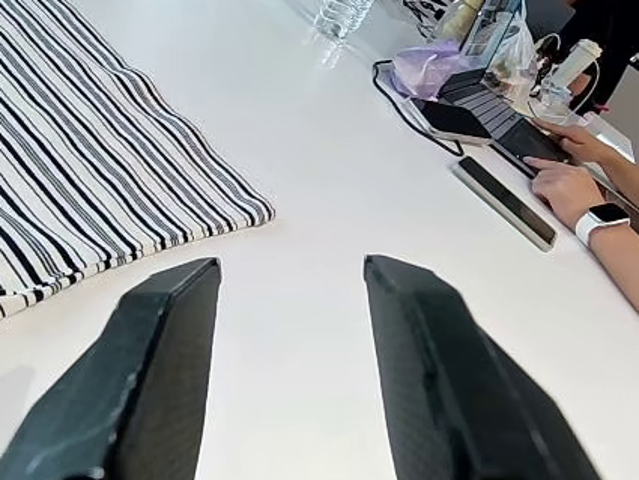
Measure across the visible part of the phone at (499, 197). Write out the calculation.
Actual size ≈ 14.2 cm
Endpoints: (458, 161), (552, 243)
Size in the image = √((552 - 458)² + (243 - 161)²) = 125 px
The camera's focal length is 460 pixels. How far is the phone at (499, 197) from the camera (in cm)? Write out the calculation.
Depth = focal length × actual size / size in the image = 460 × 14.2 / 125 = 52.3 cm
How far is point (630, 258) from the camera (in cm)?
55.4
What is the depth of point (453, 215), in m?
0.47
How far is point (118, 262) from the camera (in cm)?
23.5
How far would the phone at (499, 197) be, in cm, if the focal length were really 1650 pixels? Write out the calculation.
Depth = focal length × actual size / size in the image = 1650 × 14.2 / 125 = 187.4 cm
